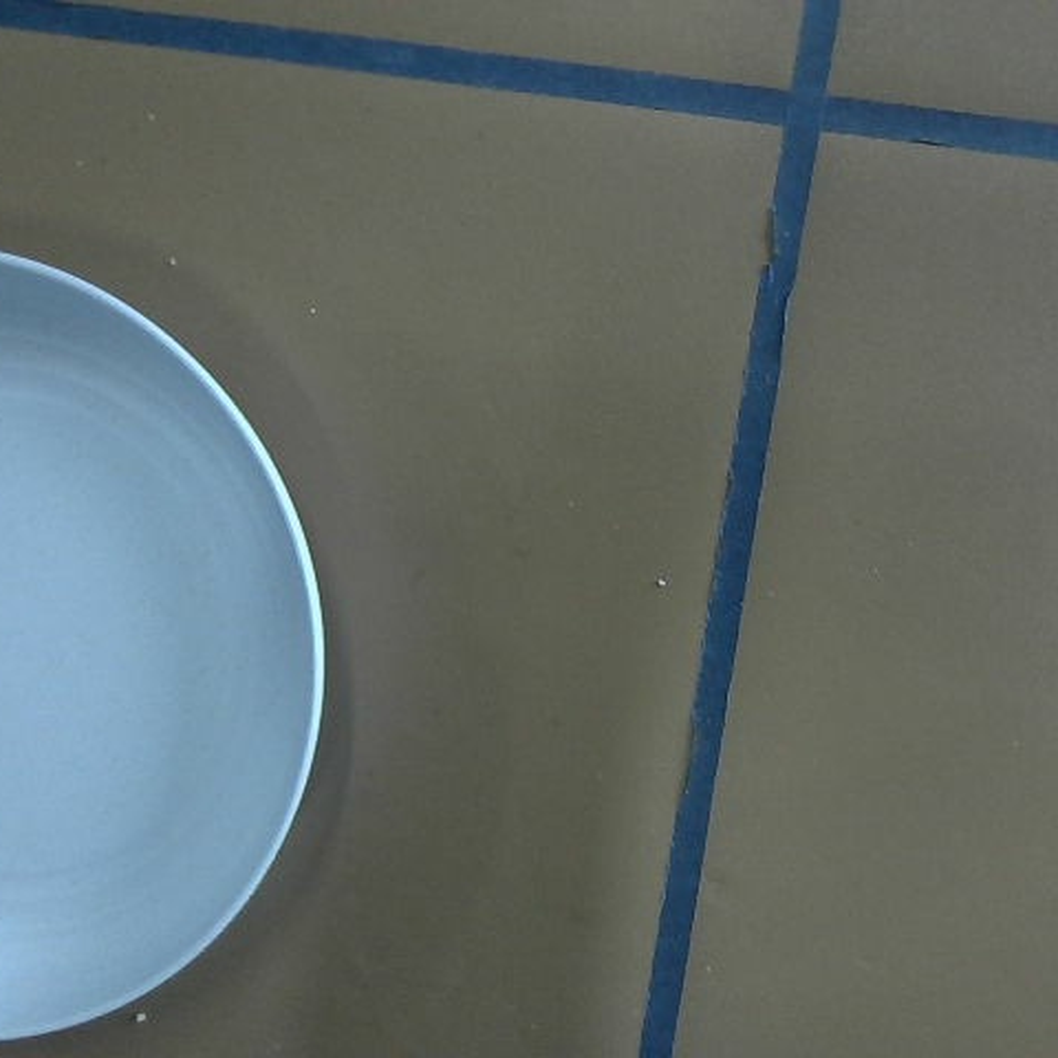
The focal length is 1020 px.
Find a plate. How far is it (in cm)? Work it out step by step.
Location: (146, 638)
Edges: (145, 320), (145, 992)
Apparent size = 992 - 320 = 672 px
True size ≈ 19.0 cm
Distance = focal length × true size / apparent size = 1020 × 19.0 / 672 = 28.8 cm
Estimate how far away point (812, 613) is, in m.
0.299
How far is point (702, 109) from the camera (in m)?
0.293
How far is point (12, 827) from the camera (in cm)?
30.8
